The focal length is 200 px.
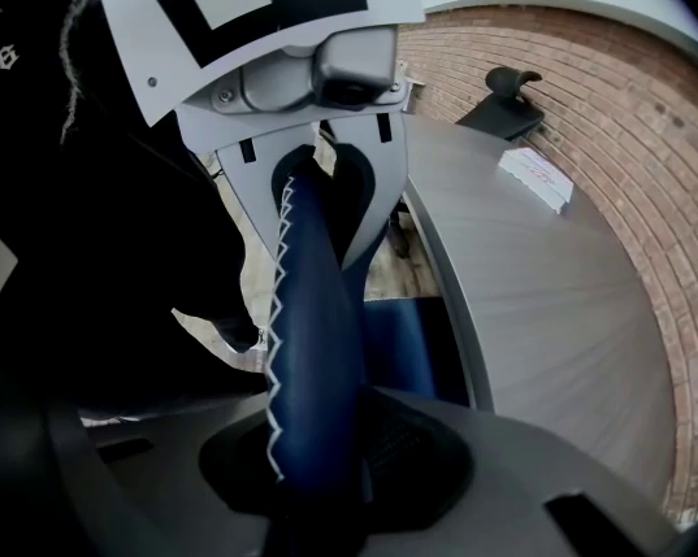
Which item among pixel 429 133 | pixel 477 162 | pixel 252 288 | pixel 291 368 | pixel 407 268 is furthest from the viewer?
pixel 407 268

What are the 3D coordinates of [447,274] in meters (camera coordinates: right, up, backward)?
(0.099, 0.005, -0.184)

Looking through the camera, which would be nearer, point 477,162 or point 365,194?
point 365,194

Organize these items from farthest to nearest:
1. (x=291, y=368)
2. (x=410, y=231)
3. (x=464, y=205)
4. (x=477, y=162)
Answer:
(x=410, y=231)
(x=477, y=162)
(x=464, y=205)
(x=291, y=368)

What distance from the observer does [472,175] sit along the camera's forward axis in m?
0.285

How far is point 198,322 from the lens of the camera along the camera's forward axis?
0.796 meters

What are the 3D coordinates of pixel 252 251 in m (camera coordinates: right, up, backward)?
(-0.540, 0.159, -1.024)

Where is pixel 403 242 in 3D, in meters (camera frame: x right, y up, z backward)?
(0.311, 0.208, -1.086)

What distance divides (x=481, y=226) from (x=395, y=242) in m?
0.923

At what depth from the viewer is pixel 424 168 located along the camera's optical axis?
27.6 centimetres

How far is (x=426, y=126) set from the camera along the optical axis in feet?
1.348

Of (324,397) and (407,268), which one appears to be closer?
(324,397)

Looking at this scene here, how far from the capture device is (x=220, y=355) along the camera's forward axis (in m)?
0.742

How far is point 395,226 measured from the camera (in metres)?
1.116

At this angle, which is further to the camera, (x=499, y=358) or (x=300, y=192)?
(x=499, y=358)

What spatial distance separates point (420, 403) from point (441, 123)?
2.163 feet

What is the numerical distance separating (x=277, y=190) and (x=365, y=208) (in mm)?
51

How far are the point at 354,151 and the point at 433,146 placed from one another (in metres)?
0.357

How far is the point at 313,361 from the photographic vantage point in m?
0.067

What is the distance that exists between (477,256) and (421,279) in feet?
3.027

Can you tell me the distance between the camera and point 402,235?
1.100 metres

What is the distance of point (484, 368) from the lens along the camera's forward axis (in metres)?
0.129
